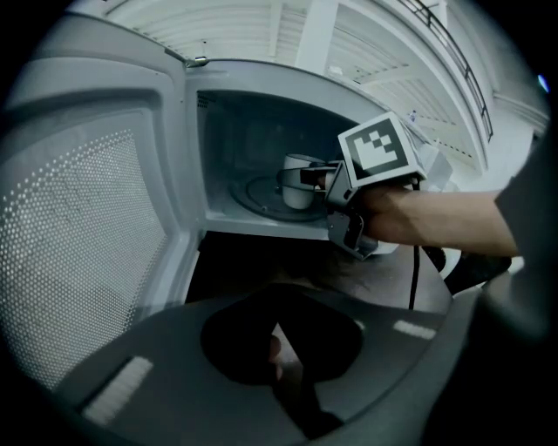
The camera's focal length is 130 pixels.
Please estimate how far the point at x=250, y=191 lies from the point at x=201, y=124. (Unit: centimetres)
17.2
Distance from the point at x=244, y=120 to the point at x=280, y=200? (Unit: centimetres)
25.9
The point at x=250, y=191 vs the point at x=321, y=226, which is nearer the lens?
point at x=321, y=226
How long would a straight line from the point at x=306, y=203 to the point at x=246, y=192 be? (Unit: centimetres)
12.8
How far is the point at x=244, y=120 from where the picture was taken? (Unit: centimetres)
30.8
Next: depth of the point at x=246, y=192 minus depth of the point at x=201, y=124. (Unit: centimetres)
15.2
i need the depth for the point at x=280, y=200
(Unit: centimetres)
27.9
